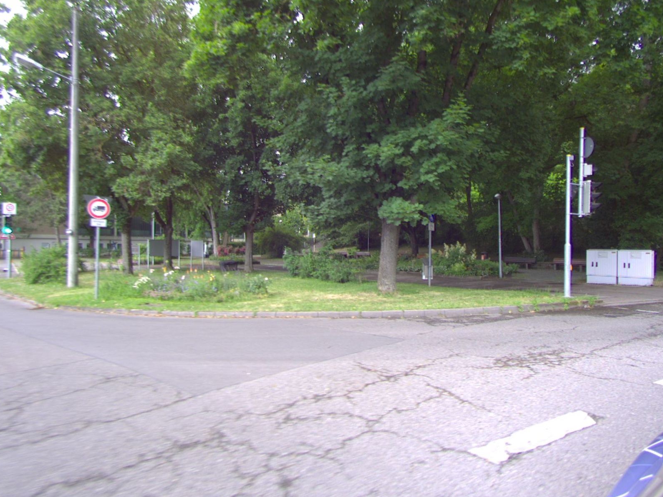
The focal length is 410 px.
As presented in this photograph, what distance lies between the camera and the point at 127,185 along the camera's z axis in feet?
58.2

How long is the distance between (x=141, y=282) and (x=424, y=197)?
9281 millimetres

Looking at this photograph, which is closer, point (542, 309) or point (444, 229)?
point (542, 309)

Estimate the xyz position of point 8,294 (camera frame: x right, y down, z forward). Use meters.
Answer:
(-12.17, 1.65, 15.40)

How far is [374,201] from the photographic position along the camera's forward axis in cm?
1272

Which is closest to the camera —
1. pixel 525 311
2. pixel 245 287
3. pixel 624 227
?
pixel 525 311

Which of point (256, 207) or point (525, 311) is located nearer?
point (525, 311)

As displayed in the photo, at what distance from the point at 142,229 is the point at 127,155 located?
48.7 meters

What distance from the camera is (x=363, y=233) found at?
52.3m

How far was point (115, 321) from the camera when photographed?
9.39m

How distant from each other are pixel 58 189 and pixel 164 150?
10.9 metres

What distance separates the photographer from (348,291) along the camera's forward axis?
1398 centimetres

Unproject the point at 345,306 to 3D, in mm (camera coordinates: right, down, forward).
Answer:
(343, 1391, 10304)

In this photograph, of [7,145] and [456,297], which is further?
[7,145]

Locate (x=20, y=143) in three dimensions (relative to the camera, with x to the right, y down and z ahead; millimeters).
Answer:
(-13968, -4527, 18310)

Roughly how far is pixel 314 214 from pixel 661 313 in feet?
28.7

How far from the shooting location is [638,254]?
17.0 meters

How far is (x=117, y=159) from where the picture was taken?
21.0 metres

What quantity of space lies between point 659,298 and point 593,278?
6278 millimetres

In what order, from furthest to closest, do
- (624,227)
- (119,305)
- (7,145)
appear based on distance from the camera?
(624,227)
(7,145)
(119,305)

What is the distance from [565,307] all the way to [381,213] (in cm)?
528

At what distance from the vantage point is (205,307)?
418 inches

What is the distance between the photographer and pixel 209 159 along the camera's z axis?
2344 cm
